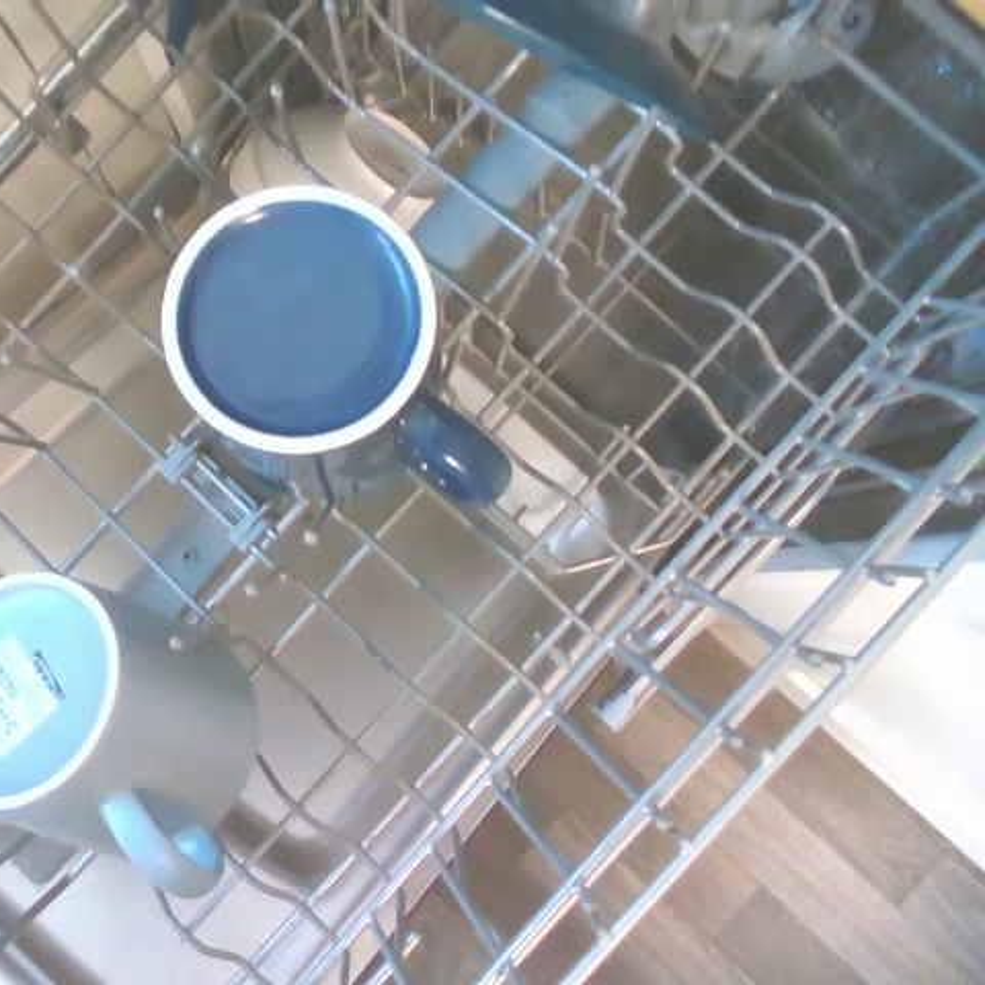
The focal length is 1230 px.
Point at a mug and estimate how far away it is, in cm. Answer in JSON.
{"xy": [70, 719], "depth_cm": 37.7}
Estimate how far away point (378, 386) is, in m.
0.38
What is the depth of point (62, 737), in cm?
37.6
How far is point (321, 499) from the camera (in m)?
0.47
